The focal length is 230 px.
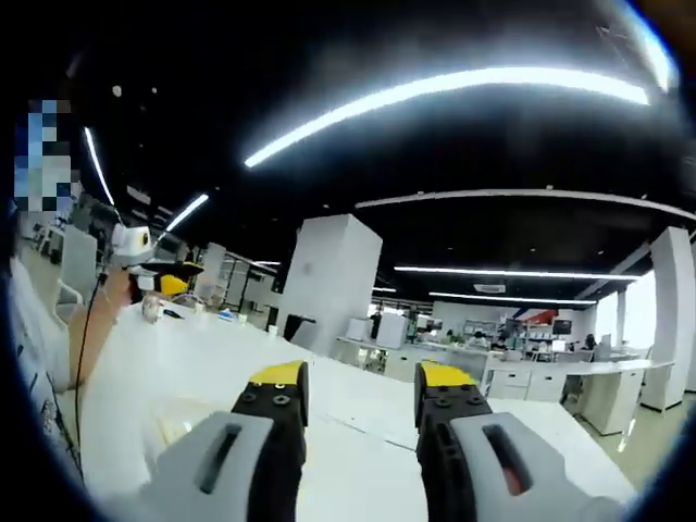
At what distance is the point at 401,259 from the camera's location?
4.957 metres

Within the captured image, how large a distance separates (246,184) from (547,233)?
4863 millimetres

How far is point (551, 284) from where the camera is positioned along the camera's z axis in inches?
160.47

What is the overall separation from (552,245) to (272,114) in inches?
173.22

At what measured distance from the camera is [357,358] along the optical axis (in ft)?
10.760

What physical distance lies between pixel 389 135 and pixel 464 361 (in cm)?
232.7

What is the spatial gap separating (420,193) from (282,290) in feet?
8.829

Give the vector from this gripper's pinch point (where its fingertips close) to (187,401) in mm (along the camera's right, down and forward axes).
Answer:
(-362, 223, 174)

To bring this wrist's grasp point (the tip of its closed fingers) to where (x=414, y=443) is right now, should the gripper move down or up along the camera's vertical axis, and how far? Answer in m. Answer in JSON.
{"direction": "down", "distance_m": 0.345}

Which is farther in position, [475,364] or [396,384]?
[475,364]

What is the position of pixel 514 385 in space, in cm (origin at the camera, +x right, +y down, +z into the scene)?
(145.8, 114.3, 158.4)

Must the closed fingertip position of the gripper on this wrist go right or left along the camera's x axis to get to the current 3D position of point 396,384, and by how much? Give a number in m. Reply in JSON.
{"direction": "right", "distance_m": 0.152}

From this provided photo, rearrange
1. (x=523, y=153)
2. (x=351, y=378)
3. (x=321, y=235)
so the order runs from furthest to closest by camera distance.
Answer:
1. (x=321, y=235)
2. (x=523, y=153)
3. (x=351, y=378)

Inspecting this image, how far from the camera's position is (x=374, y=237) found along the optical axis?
400.6cm

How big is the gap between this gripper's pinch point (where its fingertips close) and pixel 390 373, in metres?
2.486

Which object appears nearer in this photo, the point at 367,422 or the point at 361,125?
the point at 367,422

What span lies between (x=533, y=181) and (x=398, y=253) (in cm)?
310.2

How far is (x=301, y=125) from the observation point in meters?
1.902

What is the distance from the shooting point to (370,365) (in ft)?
11.488

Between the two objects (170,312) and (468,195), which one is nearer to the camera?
(170,312)

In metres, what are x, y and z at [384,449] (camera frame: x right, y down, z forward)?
(0.048, 0.376, 0.353)

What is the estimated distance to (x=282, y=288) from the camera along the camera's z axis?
3.789 metres

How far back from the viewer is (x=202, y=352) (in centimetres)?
64.0

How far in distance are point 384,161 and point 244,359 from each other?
2.425 m

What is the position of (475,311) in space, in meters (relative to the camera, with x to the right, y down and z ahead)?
(2.832, 1.155, 5.075)

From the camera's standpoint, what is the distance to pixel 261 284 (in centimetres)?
492.4

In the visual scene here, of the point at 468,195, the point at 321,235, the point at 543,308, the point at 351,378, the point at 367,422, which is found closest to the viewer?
the point at 367,422
